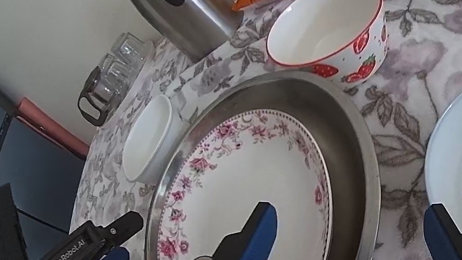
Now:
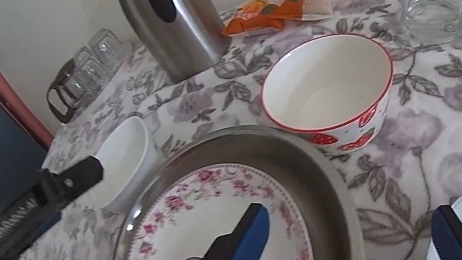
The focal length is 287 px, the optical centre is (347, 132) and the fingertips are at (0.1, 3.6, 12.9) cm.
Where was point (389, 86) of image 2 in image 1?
[381, 15]
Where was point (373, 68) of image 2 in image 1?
[369, 5]
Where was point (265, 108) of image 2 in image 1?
[272, 56]
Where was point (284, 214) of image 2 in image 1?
[301, 145]
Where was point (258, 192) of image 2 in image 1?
[275, 133]
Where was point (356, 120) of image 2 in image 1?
[350, 46]
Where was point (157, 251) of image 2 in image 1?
[187, 217]
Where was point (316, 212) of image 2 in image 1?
[331, 139]
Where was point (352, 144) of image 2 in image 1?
[356, 74]
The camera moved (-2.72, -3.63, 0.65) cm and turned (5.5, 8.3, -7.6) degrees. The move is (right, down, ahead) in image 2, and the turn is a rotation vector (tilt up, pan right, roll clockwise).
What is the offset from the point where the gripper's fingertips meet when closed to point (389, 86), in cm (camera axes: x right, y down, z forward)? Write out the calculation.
Match in image 1: (381, 15)
Lens distortion: small
Corrected for the turn = (381, 15) rotated by (-5.5, -8.3, 7.6) degrees = (352, 49)
Disparity in x = 352 - 389 = -37 px
Pixels from centre = 352 - 347 = 5 px
Depth = (focal length × move right - pixels from centre × move ahead) / disparity = (287 × (-2.72) - 5 × 0.65) / (-37) = (-780.64 - 3.25) / (-37) = -783.89 / (-37) = 21.2 cm
Right of the camera = (x - centre x) × depth / focal length = (389 - 347) × 21.2 / 287 = 3.1 cm
Down from the camera = (y - centre y) × depth / focal length = (86 - 132) × 21.2 / 287 = -3.4 cm
Offset = (right, down, depth) - fingertips = (3.1, -3.4, 21.2) - (0.1, 3.6, 12.9) = (3.0, -7.0, 8.3) cm
Would the fingertips close on that exact spot? no
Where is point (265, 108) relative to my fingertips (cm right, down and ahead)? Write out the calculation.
Match in image 1: (272, 56)
Lens distortion: too large to triangulate
Depth by eye ≈ 22.9 cm
Right of the camera ≈ -6.7 cm
Down from the camera ≈ -1.9 cm
Offset = (right, down, depth) - fingertips = (-6.7, -1.9, 22.9) - (0.1, 3.6, 12.9) = (-6.8, -5.5, 10.0) cm
Would the fingertips close on that exact spot? no
